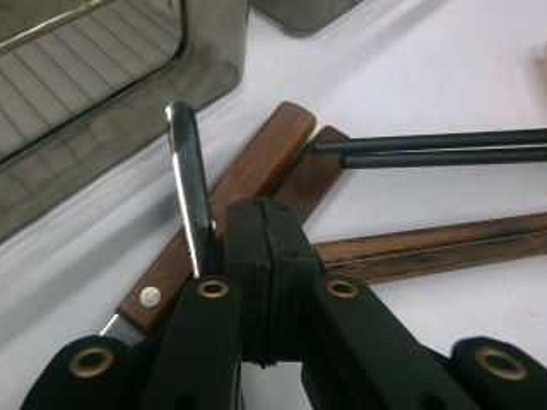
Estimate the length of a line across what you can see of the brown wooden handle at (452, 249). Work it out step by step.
Physical size ≈ 1.4 cm
Edge pixels: (449, 225), (455, 269)
Apparent size = √((455 - 449)² + (269 - 225)²) = 44 px
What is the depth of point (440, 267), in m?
0.117
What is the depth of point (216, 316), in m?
0.062
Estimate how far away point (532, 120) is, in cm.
15.7
